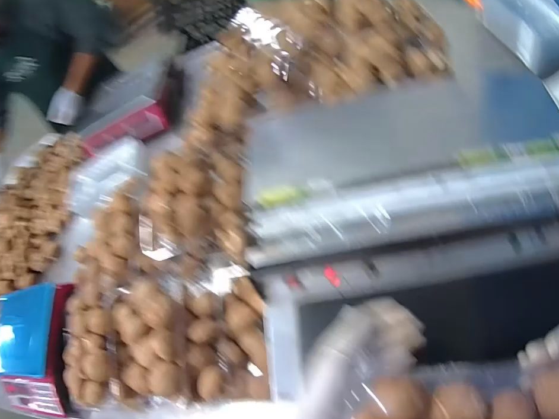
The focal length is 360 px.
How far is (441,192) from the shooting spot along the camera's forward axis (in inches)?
16.48

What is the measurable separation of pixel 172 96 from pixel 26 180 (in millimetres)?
617

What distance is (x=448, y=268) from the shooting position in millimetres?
418

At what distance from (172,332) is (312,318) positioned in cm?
21.6

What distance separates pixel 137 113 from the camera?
2.950 feet

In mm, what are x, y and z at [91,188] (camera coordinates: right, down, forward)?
(-482, -66, 845)

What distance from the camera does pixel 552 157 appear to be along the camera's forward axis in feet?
1.233

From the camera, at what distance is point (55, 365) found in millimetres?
617

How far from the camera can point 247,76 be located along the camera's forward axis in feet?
2.243

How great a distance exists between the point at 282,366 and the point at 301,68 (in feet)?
2.034

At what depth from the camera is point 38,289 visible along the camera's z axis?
2.293 feet

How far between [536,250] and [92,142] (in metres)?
1.105

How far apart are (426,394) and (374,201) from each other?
247 millimetres

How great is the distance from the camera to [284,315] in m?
0.469

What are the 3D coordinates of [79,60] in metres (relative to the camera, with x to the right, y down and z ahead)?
(-0.645, -0.496, 0.976)

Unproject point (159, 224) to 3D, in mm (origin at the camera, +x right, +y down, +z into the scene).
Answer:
(-214, 23, 626)

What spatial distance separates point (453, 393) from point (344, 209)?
0.854 ft

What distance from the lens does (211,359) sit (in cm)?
52.2
